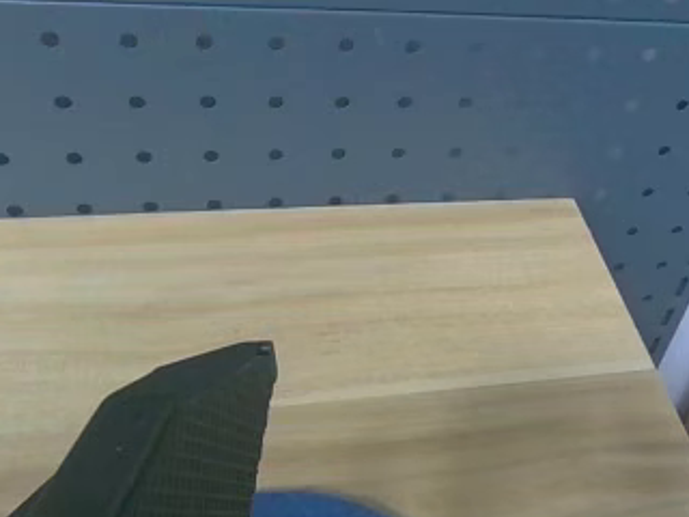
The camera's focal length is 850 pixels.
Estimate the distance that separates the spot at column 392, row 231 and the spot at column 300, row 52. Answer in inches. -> 3.3
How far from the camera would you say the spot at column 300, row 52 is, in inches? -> 12.8
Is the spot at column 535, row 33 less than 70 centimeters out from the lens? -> Yes
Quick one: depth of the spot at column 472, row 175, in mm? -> 383
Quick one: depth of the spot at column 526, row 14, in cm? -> 32.2
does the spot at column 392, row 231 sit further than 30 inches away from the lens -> No
